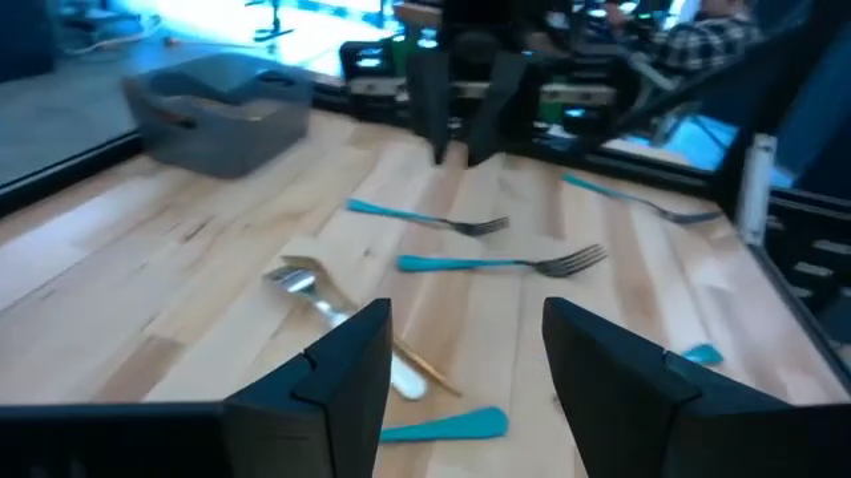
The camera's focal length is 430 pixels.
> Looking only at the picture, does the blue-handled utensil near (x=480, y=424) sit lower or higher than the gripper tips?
Lower.
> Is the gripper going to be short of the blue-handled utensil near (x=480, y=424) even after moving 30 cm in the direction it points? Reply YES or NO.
NO.
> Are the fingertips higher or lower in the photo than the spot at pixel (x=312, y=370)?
Higher.
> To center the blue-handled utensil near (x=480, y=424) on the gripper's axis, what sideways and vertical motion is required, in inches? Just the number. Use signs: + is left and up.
-0.9, -5.8
